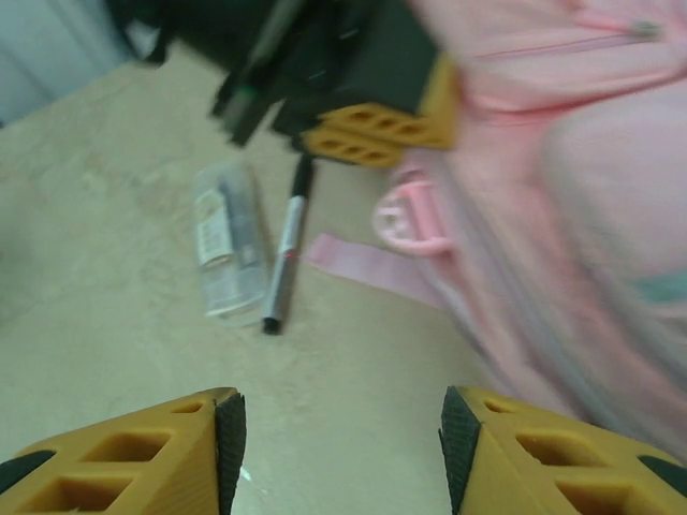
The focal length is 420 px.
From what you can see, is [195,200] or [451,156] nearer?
[451,156]

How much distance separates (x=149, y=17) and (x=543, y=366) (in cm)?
19.1

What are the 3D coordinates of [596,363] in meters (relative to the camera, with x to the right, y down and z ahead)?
(0.085, 0.036, 0.140)

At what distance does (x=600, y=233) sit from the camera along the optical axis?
15.6 cm

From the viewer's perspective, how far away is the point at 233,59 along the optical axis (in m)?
0.161

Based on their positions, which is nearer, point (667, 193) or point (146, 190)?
point (667, 193)

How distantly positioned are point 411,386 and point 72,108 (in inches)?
19.08

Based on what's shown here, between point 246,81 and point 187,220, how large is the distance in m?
0.187

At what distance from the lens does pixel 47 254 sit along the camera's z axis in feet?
1.118

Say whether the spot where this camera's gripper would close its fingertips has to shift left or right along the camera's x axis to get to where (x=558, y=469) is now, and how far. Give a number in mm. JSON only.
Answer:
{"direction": "right", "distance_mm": 30}

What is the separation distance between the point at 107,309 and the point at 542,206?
279 millimetres

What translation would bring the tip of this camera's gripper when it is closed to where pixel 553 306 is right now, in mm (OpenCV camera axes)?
(76, -15, 59)

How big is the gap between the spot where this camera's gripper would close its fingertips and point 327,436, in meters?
0.131

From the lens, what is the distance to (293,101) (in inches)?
6.35

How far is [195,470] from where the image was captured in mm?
67

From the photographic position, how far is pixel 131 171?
1.241 ft

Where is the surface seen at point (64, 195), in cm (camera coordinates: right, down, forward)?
(-25.1, -5.4, 38.1)

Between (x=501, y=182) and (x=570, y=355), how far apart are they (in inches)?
3.06

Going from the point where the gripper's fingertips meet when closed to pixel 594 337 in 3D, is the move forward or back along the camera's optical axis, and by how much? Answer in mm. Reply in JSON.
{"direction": "forward", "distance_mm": 51}

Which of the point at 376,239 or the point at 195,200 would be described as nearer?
the point at 376,239

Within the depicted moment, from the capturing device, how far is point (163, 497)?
0.056m

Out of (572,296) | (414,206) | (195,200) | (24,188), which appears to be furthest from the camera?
(24,188)

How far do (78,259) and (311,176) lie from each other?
7.64 inches

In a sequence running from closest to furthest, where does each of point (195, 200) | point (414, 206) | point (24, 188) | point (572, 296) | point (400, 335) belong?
1. point (572, 296)
2. point (414, 206)
3. point (400, 335)
4. point (195, 200)
5. point (24, 188)

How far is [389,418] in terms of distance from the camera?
210mm

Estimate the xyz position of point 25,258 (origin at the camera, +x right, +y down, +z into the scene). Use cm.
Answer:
(-26.0, 0.3, 34.5)

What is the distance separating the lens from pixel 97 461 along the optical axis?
0.211 ft
